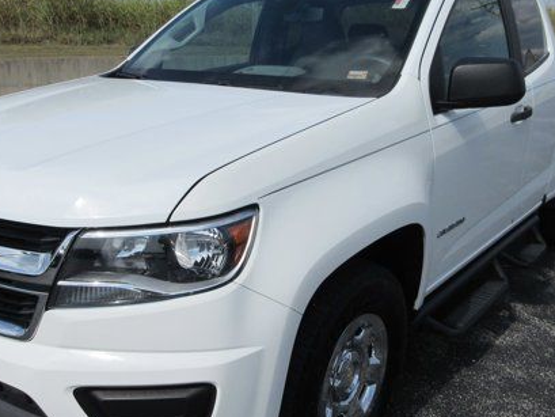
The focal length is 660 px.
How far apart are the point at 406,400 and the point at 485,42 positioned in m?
1.75

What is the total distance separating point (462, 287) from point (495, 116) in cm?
82

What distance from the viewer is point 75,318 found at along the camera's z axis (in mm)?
1672

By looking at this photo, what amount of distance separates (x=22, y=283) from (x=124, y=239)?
32 centimetres

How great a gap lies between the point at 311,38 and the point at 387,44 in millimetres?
403

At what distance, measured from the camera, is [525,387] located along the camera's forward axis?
3052mm

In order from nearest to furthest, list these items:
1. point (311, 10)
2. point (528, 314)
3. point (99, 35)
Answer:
point (311, 10)
point (528, 314)
point (99, 35)

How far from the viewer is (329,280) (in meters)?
2.06

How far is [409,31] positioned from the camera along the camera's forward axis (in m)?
2.76

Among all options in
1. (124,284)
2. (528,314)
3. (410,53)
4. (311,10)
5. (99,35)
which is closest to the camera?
(124,284)

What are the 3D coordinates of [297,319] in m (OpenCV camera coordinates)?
(0.06, 0.31, 1.82)

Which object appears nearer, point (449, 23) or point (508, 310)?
point (449, 23)

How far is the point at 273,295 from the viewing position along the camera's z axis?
175 centimetres

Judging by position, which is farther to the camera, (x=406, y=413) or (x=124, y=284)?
(x=406, y=413)

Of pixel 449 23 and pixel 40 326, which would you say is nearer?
pixel 40 326

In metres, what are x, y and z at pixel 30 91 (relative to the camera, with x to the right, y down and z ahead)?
(-1.15, -0.54, 3.04)

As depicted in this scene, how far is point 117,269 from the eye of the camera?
169 cm

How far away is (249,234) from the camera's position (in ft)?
5.74

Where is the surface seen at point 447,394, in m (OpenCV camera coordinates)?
(0.76, 0.83, 2.98)

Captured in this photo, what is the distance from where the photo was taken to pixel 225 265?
1.71 m

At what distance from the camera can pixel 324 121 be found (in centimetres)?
213

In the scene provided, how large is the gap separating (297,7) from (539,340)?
2.11 metres

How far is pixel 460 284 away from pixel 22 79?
432 inches
